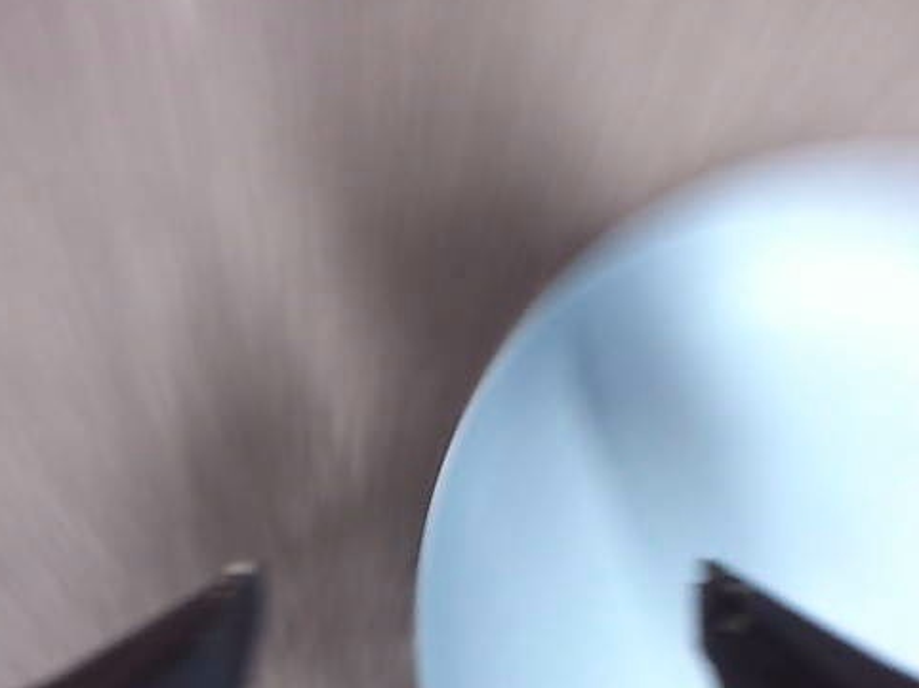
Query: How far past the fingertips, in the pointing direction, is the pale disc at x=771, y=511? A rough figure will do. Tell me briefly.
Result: The pale disc at x=771, y=511 is 4 inches ahead.
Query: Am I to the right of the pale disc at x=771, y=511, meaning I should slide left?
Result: No.
